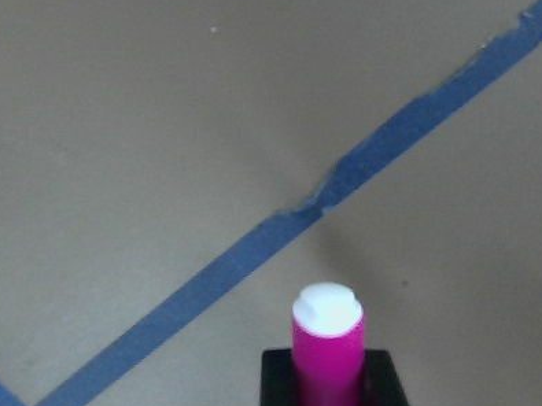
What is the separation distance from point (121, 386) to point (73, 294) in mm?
33

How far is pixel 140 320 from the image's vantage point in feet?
0.627

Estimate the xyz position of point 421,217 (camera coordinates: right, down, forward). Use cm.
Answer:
(4.2, 0.4, 17.9)

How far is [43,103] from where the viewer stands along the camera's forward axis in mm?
170

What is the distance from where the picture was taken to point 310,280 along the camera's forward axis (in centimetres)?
18.6

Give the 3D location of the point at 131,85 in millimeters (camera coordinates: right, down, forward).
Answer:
(-37, -31, 168)

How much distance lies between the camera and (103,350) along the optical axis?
0.639ft

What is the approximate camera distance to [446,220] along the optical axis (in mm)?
179

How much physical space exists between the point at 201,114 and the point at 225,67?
0.014 metres

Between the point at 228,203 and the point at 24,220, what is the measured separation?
0.058 metres

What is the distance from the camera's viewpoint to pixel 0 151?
17.4 centimetres

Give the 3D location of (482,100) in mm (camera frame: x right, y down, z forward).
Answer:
(56, -27, 168)

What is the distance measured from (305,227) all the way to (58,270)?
0.237 ft

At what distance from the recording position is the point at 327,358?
141 millimetres

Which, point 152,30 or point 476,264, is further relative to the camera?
point 476,264

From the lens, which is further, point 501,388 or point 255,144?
point 501,388

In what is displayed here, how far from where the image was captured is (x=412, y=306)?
7.41 inches

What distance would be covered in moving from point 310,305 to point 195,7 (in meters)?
0.080

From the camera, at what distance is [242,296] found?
0.188 m
